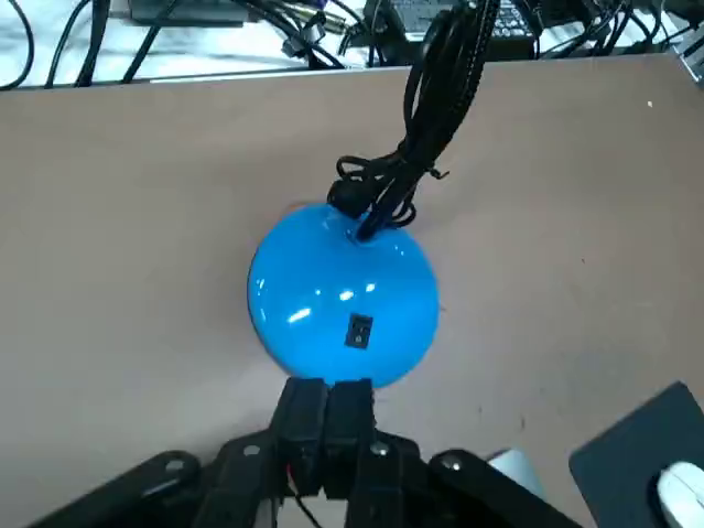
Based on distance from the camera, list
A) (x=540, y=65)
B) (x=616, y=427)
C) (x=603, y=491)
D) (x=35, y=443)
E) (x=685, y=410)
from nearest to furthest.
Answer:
(x=35, y=443), (x=603, y=491), (x=616, y=427), (x=685, y=410), (x=540, y=65)

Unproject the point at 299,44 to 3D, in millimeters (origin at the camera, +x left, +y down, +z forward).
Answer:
(47, -197, 383)

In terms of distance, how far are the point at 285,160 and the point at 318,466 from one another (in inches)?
10.41

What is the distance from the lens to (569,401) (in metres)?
0.334

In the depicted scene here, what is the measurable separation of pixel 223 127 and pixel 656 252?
0.441 m

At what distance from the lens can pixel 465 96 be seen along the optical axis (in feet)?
0.634

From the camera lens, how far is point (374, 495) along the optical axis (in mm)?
83

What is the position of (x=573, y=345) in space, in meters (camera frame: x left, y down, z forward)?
(-0.188, 0.069, 0.357)

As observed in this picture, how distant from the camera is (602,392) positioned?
0.348 metres

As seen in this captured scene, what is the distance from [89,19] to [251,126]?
14.6cm

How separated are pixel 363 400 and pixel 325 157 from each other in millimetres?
256

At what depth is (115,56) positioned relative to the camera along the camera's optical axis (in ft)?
1.083

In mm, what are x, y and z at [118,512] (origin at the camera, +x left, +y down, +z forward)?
(46, 49, 83)

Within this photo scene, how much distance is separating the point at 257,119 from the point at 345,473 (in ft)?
0.968

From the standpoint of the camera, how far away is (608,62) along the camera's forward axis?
55.4 centimetres

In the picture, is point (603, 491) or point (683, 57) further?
point (683, 57)

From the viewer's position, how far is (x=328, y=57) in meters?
0.385

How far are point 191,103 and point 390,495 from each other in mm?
325

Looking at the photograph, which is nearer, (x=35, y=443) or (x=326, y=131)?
(x=35, y=443)

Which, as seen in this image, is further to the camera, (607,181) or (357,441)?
(607,181)

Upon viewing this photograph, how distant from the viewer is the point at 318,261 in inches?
11.88

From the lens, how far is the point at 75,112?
295mm

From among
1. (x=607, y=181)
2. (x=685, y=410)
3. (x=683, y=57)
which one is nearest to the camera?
(x=685, y=410)
